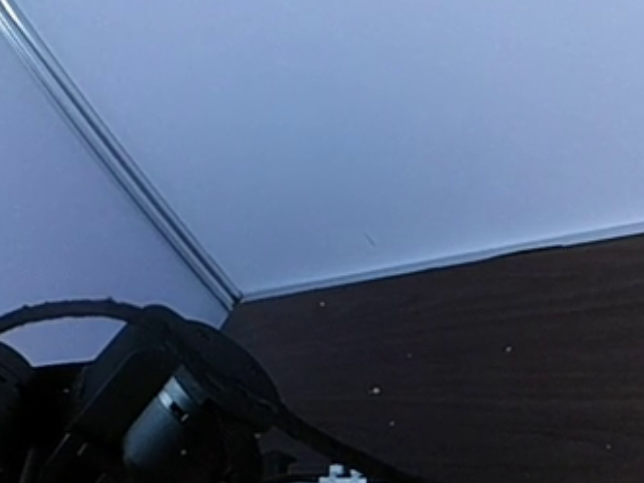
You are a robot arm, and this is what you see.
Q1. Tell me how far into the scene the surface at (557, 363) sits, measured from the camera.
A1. 20 in

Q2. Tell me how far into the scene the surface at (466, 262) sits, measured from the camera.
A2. 28 in

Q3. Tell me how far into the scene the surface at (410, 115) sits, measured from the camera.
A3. 26 in

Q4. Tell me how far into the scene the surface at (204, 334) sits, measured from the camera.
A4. 11 in

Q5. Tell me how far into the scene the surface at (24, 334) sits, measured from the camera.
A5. 31 in

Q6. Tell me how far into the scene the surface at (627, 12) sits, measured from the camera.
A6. 19 in

